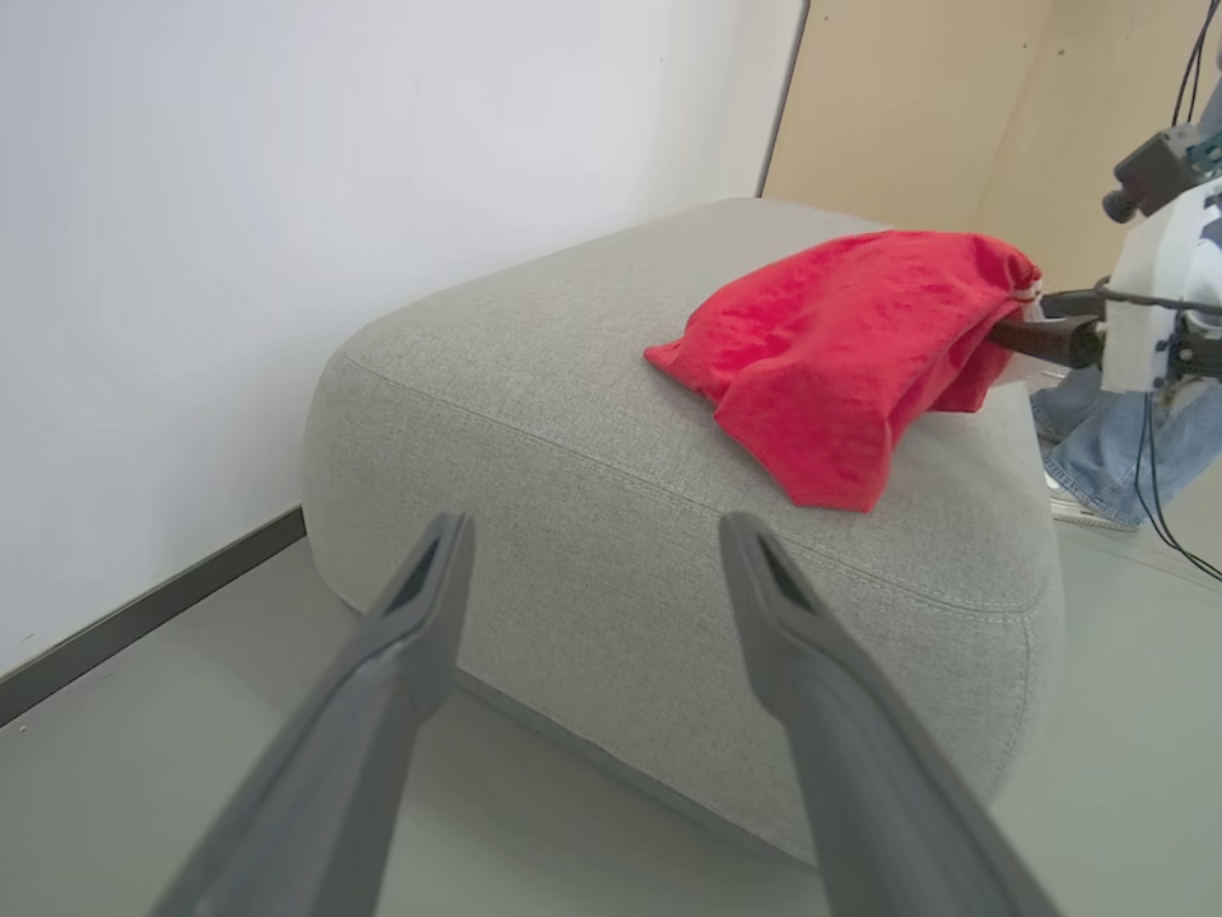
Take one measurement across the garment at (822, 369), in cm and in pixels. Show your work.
Real span ≈ 19.9 cm
Edge pixels: (741, 446), (967, 233)
Apparent span = √((967 − 741)² + (446 − 233)²) = 311 px
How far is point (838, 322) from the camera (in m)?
0.37
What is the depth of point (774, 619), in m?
0.08
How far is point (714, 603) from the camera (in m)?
0.37
